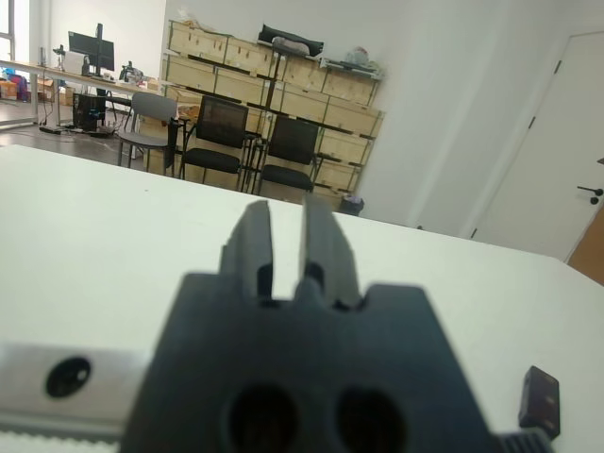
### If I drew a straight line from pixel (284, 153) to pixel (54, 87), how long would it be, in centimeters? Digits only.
290

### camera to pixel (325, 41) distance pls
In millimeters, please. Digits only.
2779

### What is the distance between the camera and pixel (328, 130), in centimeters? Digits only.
295

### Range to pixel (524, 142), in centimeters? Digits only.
230

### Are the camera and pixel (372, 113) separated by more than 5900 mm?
no

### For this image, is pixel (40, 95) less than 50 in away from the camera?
no

